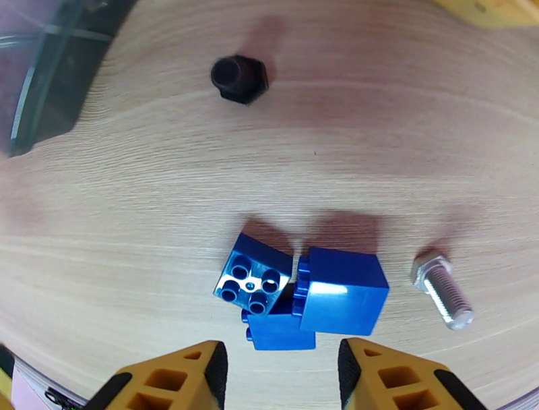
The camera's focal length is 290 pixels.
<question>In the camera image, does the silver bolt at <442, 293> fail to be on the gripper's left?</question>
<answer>Yes.</answer>
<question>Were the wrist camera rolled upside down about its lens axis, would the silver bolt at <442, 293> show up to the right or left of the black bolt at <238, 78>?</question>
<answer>Left.</answer>
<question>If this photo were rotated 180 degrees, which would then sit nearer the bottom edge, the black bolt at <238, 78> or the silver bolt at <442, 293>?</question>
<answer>The black bolt.</answer>
